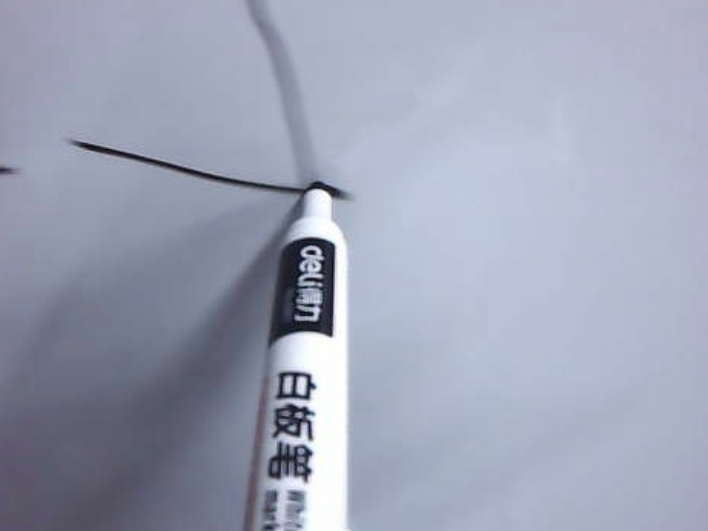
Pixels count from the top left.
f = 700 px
Query: Tell me which of the point at (x=29, y=493) and the point at (x=217, y=69) sits nearer to the lens.
Result: the point at (x=217, y=69)
Query: Who's closer to the camera, the point at (x=77, y=88) or the point at (x=26, y=519)?
Result: the point at (x=77, y=88)
Query: What's the distance to the point at (x=605, y=289) from the camera position, in cm?
Result: 17.1 cm
Query: Check whether the distance from the camera to the point at (x=433, y=272) exceeds 9.2 cm.
Result: yes
Query: How far is the point at (x=160, y=261) from me, looking through this camera, in cm?
Result: 19.8 cm
Query: The point at (x=160, y=261) to the point at (x=217, y=69), how far, in cm?
Result: 6.1 cm
Query: Give an estimate of the distance between the point at (x=605, y=289) and the point at (x=433, y=272). (in cm)
Result: 4.2 cm
